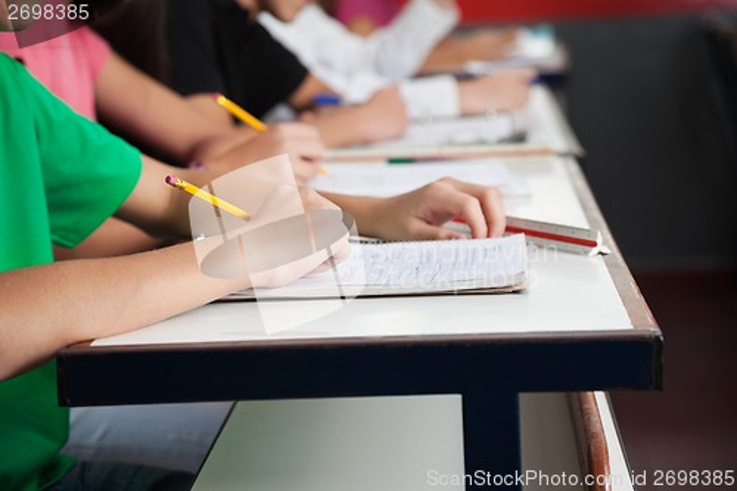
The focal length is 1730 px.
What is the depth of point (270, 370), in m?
1.299
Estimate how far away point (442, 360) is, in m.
1.290
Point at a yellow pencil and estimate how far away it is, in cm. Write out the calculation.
Position in the image: (246, 118)
Opposite edges: (212, 95), (326, 173)
Size in the image = √((326 - 212)² + (173 - 95)²) = 138 px
Real size ≈ 14.8 cm
Depth = focal length × real size / size in the image = 1730 × 14.8 / 138 = 185.5 cm
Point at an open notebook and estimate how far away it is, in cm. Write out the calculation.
Position in the image: (413, 270)
Opposite edges: (227, 297), (525, 258)
Size in the image = √((525 - 227)² + (297 - 258)²) = 301 px
Real size ≈ 24.6 cm
Depth = focal length × real size / size in the image = 1730 × 24.6 / 301 = 141.4 cm
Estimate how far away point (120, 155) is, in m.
1.652
